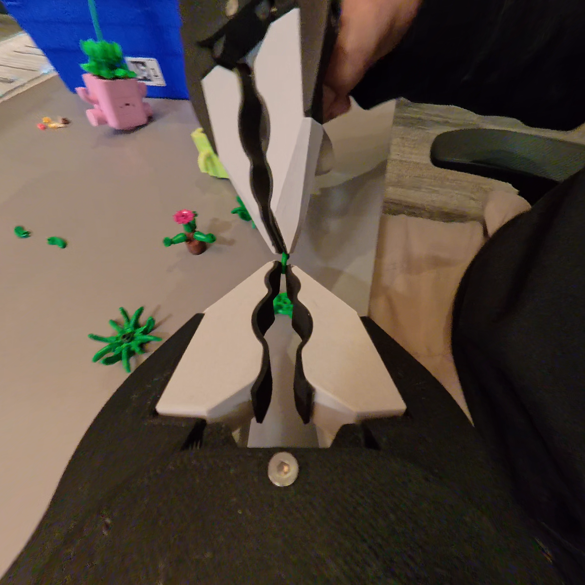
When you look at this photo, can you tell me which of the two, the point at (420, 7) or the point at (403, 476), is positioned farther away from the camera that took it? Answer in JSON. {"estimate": "point at (420, 7)"}
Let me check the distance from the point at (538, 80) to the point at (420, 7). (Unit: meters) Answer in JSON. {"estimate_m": 0.110}
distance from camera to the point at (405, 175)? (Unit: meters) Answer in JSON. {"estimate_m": 1.354}
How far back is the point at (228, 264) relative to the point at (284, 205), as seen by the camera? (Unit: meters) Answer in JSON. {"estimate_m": 0.085}
